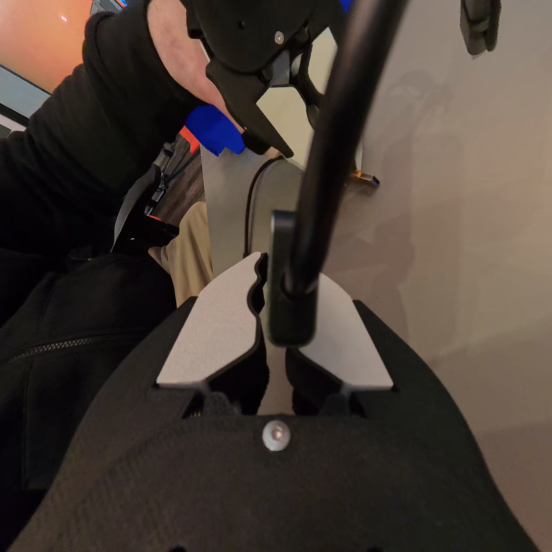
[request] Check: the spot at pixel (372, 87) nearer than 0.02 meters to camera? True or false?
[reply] false
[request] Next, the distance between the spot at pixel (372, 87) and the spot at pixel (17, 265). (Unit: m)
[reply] 0.409 meters
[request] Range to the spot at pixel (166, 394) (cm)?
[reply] 6.0 centimeters
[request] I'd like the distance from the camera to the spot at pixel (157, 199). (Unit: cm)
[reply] 330.7 centimeters
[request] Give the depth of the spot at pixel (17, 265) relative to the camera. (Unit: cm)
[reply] 28.1 centimeters
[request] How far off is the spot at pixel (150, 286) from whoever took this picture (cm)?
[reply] 36.0 centimeters
